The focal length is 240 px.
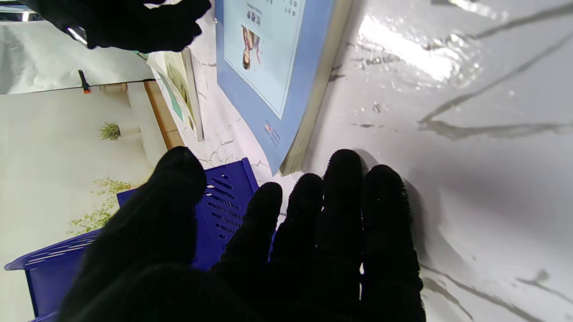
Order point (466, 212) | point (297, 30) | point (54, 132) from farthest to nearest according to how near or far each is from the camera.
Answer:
point (54, 132), point (297, 30), point (466, 212)

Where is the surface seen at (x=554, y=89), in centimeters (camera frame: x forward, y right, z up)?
(6.1, 7.1, 2.0)

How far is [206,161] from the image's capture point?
0.445 metres

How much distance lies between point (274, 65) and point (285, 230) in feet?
0.334

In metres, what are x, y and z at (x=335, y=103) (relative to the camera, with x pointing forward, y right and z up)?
(0.130, 0.031, 0.035)

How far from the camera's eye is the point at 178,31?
0.216m

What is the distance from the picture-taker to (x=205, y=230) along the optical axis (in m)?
0.231

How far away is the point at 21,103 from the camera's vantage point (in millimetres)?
868

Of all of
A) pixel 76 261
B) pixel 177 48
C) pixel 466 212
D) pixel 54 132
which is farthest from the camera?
pixel 54 132

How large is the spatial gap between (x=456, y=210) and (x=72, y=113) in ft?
3.826

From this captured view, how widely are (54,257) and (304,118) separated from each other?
46.7cm

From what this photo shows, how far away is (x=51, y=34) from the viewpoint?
85.01 inches

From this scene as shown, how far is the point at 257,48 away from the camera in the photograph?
16.4cm

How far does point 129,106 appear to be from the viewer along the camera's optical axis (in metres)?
0.973

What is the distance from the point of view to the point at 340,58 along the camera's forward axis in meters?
0.119

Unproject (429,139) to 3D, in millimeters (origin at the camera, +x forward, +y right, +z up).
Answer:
(93, 58, 11)

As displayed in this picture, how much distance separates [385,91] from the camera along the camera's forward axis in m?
0.103

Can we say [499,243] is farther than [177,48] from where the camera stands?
No

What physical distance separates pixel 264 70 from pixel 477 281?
0.155m

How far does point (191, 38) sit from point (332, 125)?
172 mm

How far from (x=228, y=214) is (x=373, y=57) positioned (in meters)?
0.190

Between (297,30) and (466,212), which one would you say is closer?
(466,212)

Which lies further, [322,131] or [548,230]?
[322,131]
